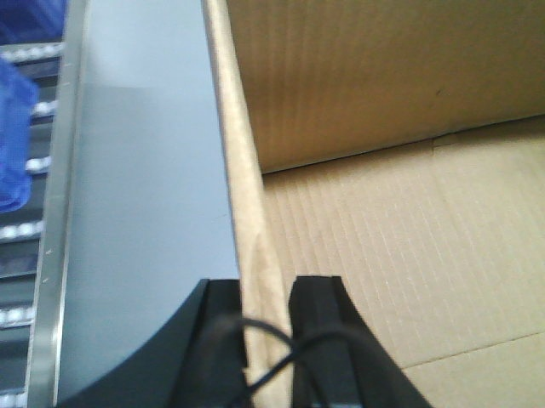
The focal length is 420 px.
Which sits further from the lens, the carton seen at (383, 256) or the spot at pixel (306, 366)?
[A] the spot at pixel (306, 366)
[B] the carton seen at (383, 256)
[B] the carton seen at (383, 256)
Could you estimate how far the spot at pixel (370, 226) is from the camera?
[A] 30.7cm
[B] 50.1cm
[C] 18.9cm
[A] 30.7cm
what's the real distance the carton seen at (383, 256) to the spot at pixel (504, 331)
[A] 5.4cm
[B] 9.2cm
[B] 9.2cm
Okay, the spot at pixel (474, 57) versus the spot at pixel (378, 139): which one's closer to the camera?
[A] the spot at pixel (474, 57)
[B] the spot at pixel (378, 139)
[A] the spot at pixel (474, 57)
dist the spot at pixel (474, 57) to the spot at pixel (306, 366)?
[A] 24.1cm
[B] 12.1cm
[A] 24.1cm
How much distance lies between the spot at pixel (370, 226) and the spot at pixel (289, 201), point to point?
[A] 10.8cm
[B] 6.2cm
[B] 6.2cm
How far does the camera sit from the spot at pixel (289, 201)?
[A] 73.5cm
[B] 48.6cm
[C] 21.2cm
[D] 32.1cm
[D] 32.1cm
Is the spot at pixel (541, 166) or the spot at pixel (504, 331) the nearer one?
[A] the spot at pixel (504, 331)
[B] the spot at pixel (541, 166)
[A] the spot at pixel (504, 331)
